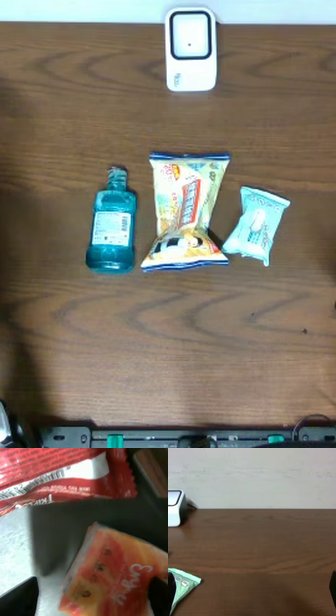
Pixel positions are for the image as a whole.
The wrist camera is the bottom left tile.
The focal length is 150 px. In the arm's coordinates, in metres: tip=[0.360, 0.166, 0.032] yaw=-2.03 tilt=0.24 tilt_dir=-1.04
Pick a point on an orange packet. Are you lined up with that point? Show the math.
Orange packet: pixel (124, 570)
Where the gripper would land: (91, 585)
Error right in the image ≈ 0.017 m
Error up in the image ≈ 0.016 m
Image right, in the arm's axes = (cos(yaw), sin(yaw)) = (cos(-2.03), sin(-2.03)) = (-0.443, -0.896)
Image up, in the arm's axes = (-sin(yaw), cos(yaw)) = (0.896, -0.443)
Move = error right × image right + error up × image up = 0.017 × (-0.443, -0.896) + 0.016 × (0.896, -0.443) = (0.007, -0.022) m
Goal = tip + move = (0.360, 0.166) + (0.007, -0.022) = (0.367, 0.144) m
Length of the move = √(0.007² + (-0.022)²) = 0.023 m
Lined up (within 0.02 m)? 0.023 ≥ 0.02, so no
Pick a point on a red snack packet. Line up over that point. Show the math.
Red snack packet: pixel (26, 476)
Where the gripper would land: (91, 585)
Error right in the image ≈ -0.030 m
Error up in the image ≈ 0.063 m
Image right, in the arm's axes = (cos(yaw), sin(yaw)) = (cos(-2.03), sin(-2.03)) = (-0.443, -0.896)
Image up, in the arm's axes = (-sin(yaw), cos(yaw)) = (0.896, -0.443)
Move = error right × image right + error up × image up = -0.030 × (-0.443, -0.896) + 0.063 × (0.896, -0.443) = (0.070, -0.001) m
Goal = tip + move = (0.360, 0.166) + (0.070, -0.001) = (0.430, 0.165) m
Length of the move = √(0.070² + (-0.001)²) = 0.070 m
Lined up to begin with (within 0.02 m)? 0.070 ≥ 0.02, so no
